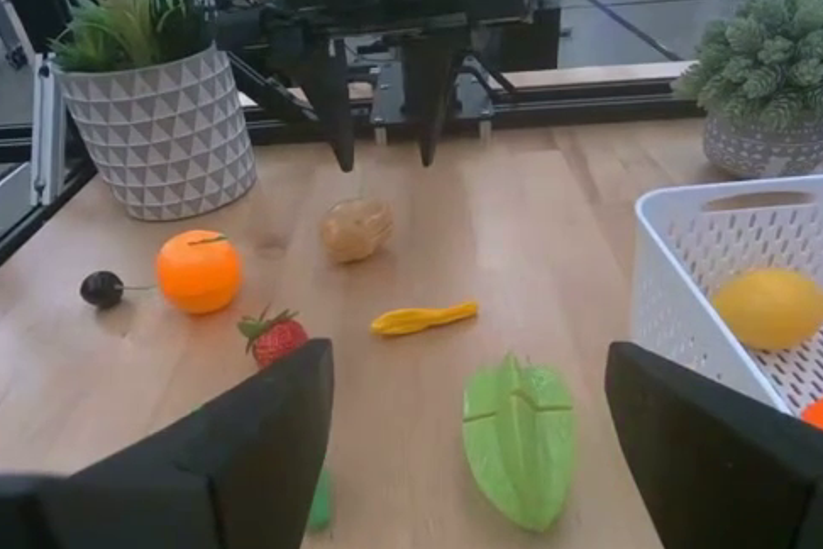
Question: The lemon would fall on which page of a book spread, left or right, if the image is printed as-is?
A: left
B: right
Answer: B

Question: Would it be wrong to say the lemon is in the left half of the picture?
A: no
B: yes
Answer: B

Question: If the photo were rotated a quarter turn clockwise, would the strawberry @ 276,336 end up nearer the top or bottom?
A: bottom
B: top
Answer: B

